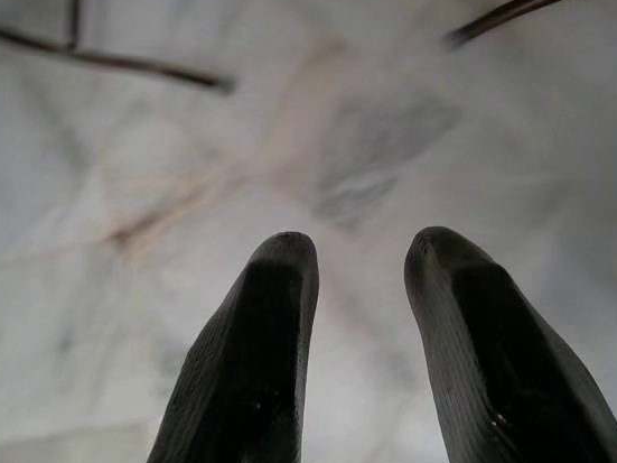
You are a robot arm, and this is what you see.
**Question:** Depth to the spot at pixel (11, 266), please.
A: 9.2cm
B: 19.6cm
C: 89.6cm
D: 42.0cm
**Answer:** C

**Question:** Between the spot at pixel (377, 192) and the spot at pixel (20, 187), which is further from where the shot was taken?
A: the spot at pixel (377, 192)
B: the spot at pixel (20, 187)
**Answer:** B

**Question:** camera to the spot at pixel (72, 455) distance pls
A: 85.0cm
B: 145.7cm
**Answer:** A

**Question:** How far into the scene is the spot at pixel (187, 250), counting from the camera?
A: 79.7cm
B: 168.1cm
**Answer:** A

**Question:** Depth of the spot at pixel (109, 30) from the viewer?
A: 85.0cm
B: 23.2cm
C: 44.4cm
**Answer:** A

